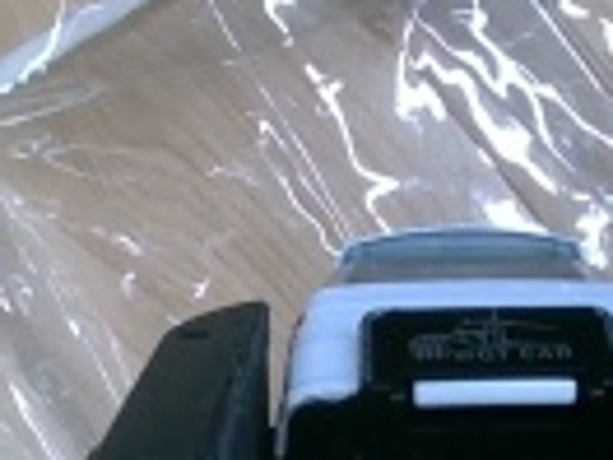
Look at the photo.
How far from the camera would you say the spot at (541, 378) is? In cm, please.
Approximately 9.2 cm.

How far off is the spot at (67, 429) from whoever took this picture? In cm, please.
Depth: 28.2 cm.

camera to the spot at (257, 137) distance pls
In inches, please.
Looks like 12.1 in.

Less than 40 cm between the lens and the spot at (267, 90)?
Yes.

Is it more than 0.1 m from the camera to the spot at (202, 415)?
No.

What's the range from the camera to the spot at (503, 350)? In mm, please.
95 mm from the camera.

